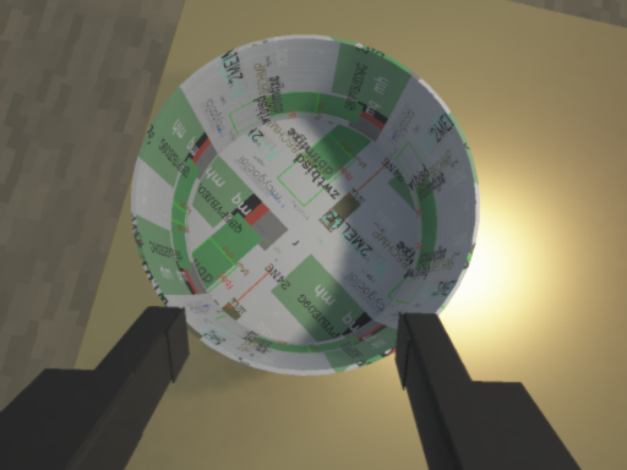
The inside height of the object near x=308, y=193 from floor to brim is 13 cm.
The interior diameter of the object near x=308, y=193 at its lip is 24 cm.
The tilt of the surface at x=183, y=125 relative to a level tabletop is 90 degrees.
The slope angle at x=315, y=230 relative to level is 0 degrees.
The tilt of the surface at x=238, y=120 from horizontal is 87 degrees.
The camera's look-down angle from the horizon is 81 degrees.
